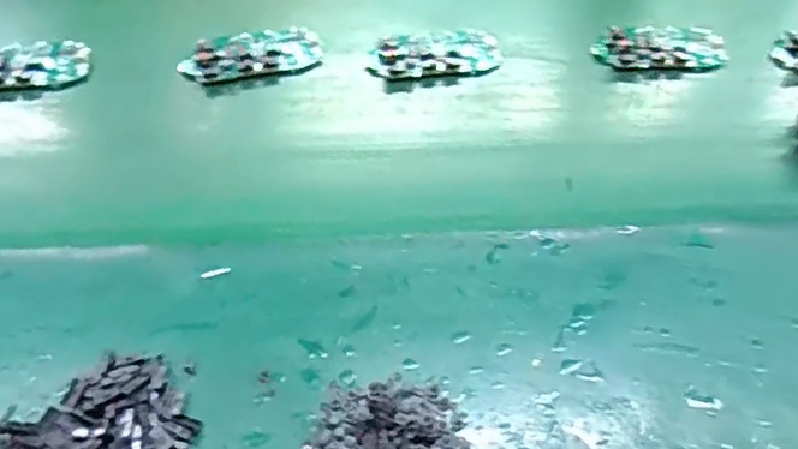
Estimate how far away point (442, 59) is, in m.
0.51
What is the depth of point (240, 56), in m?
0.50
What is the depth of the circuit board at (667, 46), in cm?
52.6
